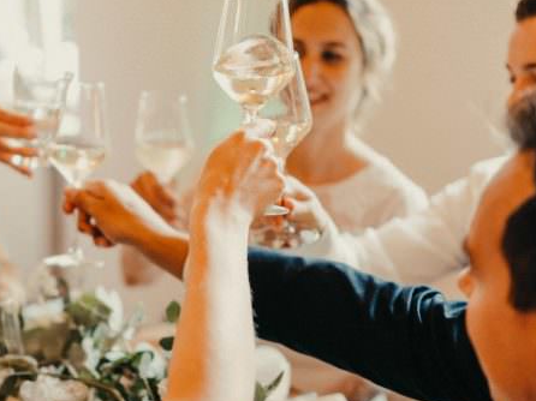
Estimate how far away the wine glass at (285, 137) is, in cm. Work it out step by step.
Edges: (294, 52), (268, 216)
Physical size ≈ 20.8 cm
Size in pixels = √((294 - 268)² + (216 - 52)²) = 166 px
Focal length ≈ 1070 px
Depth = focal length × physical size / size in pixels = 1070 × 20.8 / 166 = 134.1 cm
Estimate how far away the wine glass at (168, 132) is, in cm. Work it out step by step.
Edges: (164, 92), (164, 185)
Physical size ≈ 20.5 cm
Size in pixels = 185 - 92 = 93 px
Depth = focal length × physical size / size in pixels = 1070 × 20.5 / 93 = 235.9 cm
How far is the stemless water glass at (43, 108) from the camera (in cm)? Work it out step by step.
Edges: (68, 71), (41, 160)
Physical size ≈ 14.6 cm
Size in pixels = √((68 - 41)² + (160 - 71)²) = 93 px
Depth = focal length × physical size / size in pixels = 1070 × 14.6 / 93 = 168.0 cm
